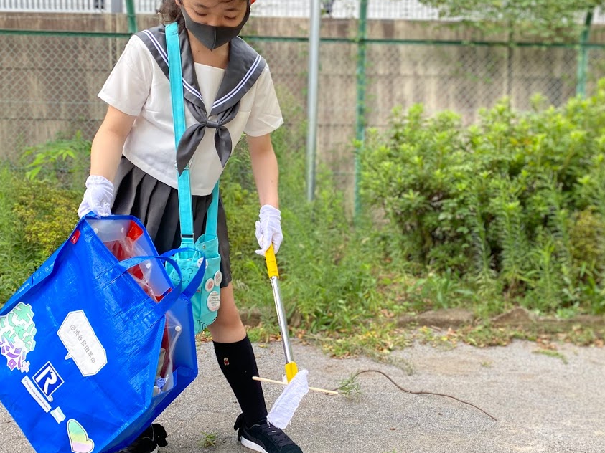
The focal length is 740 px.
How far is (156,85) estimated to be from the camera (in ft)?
8.06

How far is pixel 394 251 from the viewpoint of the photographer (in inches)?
205

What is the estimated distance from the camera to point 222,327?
276 centimetres

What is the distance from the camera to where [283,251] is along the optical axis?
4773 millimetres

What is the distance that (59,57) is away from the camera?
605cm

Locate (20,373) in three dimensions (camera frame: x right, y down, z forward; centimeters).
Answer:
(-85, 44, 225)

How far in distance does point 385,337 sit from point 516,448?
1.44 metres

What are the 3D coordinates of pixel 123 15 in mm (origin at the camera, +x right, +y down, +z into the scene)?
(-1436, -1700, 6082)

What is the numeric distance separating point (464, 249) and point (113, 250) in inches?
127

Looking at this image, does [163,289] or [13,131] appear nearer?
[163,289]

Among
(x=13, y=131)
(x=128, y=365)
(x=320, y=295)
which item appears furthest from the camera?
(x=13, y=131)

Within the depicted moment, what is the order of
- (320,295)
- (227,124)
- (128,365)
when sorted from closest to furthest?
(128,365) < (227,124) < (320,295)

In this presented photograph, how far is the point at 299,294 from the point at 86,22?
319cm

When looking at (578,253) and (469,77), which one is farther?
(469,77)

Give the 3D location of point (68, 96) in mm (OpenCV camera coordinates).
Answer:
(-1881, -1047, 6077)

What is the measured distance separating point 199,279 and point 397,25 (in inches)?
191

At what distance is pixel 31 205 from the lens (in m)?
4.67

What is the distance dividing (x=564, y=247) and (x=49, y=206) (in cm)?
327

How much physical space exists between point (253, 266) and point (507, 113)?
7.07 feet

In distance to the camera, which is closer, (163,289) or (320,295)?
(163,289)

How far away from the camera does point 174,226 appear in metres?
2.59

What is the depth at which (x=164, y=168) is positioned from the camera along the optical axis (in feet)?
8.32

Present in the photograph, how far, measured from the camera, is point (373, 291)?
15.4 feet
